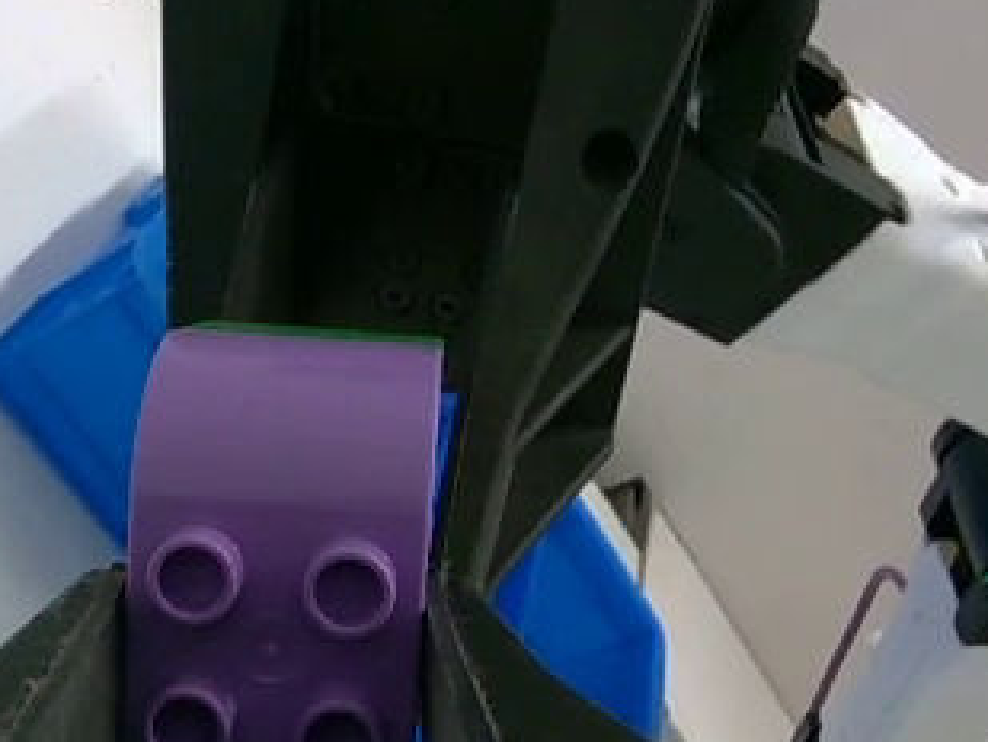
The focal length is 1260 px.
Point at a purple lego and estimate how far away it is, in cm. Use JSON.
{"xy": [279, 516], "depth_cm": 13.0}
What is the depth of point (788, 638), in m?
1.009
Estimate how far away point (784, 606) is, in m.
0.994
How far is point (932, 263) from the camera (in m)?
0.323
